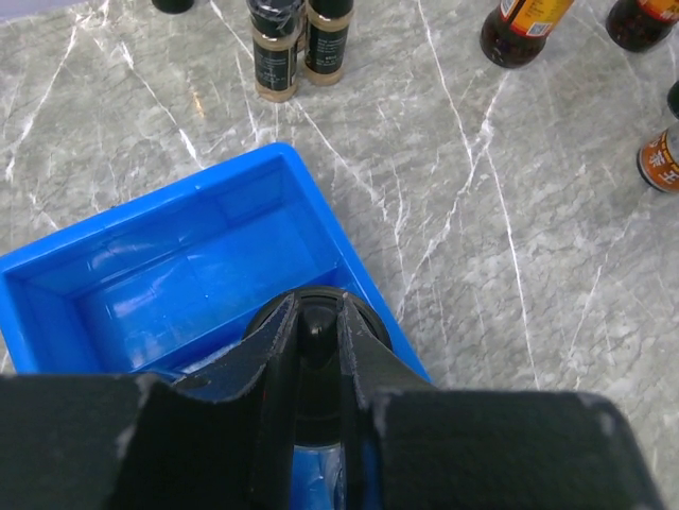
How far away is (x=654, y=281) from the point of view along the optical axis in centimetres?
38.3

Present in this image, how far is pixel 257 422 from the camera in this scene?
6.5 cm

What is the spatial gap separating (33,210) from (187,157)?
0.128 meters

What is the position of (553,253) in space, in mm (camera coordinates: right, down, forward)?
(197, -4, 379)

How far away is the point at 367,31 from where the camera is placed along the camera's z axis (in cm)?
42.8

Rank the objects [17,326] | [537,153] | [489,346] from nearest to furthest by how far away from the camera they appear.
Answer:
[17,326] < [489,346] < [537,153]

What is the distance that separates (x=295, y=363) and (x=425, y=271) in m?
0.260

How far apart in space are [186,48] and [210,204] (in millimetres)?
204

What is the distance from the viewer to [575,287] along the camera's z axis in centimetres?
37.1

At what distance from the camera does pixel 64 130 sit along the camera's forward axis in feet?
1.167

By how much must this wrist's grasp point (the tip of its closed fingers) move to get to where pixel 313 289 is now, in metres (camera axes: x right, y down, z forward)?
(-0.004, -0.005, 0.020)

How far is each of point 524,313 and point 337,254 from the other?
191mm

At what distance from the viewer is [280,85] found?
14.49 inches

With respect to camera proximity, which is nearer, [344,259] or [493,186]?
[344,259]

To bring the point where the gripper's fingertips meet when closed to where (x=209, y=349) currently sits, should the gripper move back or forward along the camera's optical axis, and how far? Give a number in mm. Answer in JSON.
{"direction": "forward", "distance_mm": 146}

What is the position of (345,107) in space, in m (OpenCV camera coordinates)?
(0.007, -0.143, 0.397)

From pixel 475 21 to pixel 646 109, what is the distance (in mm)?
208

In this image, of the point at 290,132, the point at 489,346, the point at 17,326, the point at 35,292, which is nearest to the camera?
the point at 17,326

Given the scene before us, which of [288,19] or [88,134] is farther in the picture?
[88,134]

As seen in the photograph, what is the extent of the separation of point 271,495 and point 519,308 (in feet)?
1.071

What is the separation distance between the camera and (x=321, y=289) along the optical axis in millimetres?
171

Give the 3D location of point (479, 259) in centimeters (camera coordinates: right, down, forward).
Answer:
(12.5, 0.2, 36.8)

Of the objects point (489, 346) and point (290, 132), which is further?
point (290, 132)

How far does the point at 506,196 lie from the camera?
391mm

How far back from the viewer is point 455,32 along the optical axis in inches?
17.43

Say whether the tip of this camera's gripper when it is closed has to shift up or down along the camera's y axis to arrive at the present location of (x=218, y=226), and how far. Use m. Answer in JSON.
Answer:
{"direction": "up", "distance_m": 0.042}

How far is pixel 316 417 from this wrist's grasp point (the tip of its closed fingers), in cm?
4.0
